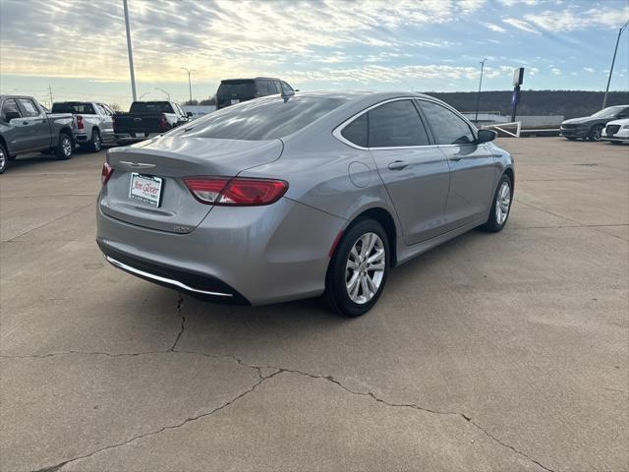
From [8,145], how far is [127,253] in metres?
11.1

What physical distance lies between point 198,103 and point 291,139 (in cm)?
6680

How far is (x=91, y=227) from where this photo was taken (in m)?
6.27

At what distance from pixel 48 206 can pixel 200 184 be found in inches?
240

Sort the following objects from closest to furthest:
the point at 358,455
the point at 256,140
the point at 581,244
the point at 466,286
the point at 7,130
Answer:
the point at 358,455, the point at 256,140, the point at 466,286, the point at 581,244, the point at 7,130

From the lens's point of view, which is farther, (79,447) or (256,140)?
(256,140)

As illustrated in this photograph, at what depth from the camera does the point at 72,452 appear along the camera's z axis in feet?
7.34

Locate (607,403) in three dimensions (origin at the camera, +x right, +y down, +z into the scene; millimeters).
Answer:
(1622, 926, 2613)

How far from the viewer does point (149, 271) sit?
3082mm

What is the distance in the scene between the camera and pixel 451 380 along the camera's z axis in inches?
111

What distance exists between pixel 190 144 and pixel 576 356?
295 centimetres

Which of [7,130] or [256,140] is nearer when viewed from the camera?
[256,140]

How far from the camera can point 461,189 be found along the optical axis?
4.73 meters

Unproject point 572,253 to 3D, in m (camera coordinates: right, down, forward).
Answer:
(2.84, 0.19, 5.20)

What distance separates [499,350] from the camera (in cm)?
316

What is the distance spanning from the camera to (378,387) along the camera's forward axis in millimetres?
2754

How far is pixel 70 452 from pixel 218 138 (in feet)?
7.08

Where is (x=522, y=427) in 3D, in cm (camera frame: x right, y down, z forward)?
(107, 98, 242)

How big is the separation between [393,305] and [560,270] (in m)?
1.96

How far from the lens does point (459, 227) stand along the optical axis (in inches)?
192

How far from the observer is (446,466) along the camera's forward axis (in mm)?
2170

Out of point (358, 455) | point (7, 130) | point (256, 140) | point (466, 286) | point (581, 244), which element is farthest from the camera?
point (7, 130)
